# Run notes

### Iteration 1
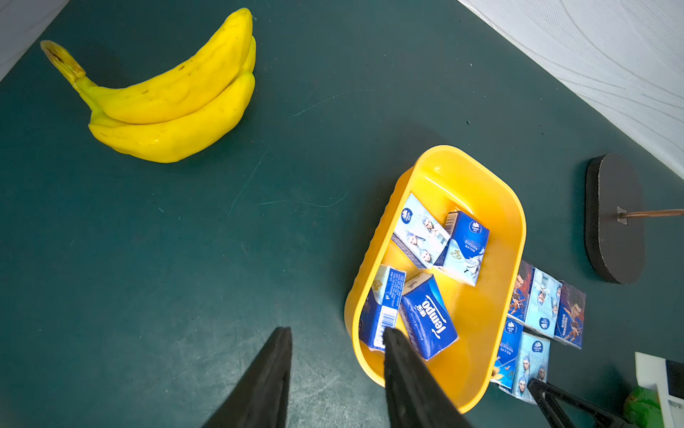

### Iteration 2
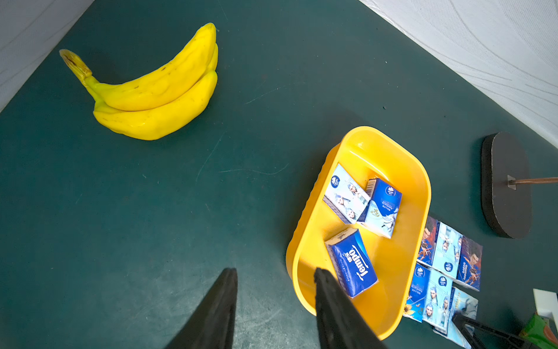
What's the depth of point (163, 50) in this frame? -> 28.5 centimetres.
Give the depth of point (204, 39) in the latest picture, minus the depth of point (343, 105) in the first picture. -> -7.5 centimetres.
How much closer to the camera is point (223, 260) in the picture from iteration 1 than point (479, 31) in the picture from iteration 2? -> 13.8 centimetres.
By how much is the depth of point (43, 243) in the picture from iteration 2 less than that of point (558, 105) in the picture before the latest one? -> 20.8 centimetres.
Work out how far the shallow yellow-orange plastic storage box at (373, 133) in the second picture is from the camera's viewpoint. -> 29.1 centimetres.
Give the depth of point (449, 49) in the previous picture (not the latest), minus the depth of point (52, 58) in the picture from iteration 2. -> 12.6 centimetres.
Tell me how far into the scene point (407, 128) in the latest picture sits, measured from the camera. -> 38.6 centimetres.
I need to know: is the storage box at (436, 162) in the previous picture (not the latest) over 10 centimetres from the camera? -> Yep.
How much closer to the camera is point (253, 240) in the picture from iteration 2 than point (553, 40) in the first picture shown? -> 12.3 centimetres.
